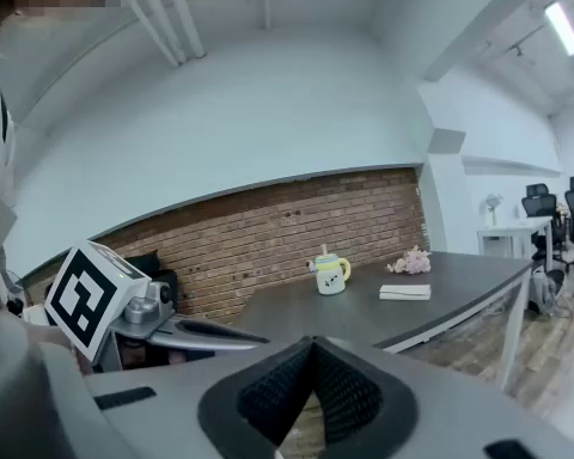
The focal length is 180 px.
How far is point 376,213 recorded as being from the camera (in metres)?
1.280

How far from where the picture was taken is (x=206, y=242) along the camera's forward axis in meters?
1.273

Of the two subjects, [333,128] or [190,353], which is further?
[333,128]

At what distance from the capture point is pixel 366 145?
1.188 meters

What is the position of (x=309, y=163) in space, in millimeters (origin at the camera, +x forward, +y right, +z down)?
(1178, 140, -444)

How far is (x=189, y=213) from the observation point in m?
1.288

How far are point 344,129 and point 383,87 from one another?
65.1 centimetres

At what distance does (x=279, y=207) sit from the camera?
4.218ft

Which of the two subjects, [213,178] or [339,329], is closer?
[339,329]

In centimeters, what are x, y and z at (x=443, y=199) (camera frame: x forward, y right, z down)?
(109.0, 117.8, -26.9)

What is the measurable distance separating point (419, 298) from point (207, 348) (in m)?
0.566

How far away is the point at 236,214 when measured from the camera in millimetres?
1285

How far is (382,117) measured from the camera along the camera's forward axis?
1.209 meters

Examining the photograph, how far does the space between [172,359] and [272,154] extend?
4.038 ft

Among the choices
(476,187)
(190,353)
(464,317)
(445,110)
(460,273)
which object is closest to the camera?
(190,353)

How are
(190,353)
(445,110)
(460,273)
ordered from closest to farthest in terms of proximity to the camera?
1. (190,353)
2. (460,273)
3. (445,110)

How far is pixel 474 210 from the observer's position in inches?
50.01

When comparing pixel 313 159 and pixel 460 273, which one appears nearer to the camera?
pixel 460 273

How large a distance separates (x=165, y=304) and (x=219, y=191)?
1.117 m

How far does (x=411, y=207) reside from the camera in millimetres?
1283

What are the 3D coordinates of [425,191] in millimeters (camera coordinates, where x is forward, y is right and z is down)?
(1225, 1111, -339)

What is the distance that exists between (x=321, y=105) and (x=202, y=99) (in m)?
0.913

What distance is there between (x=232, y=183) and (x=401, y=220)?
1.281 m
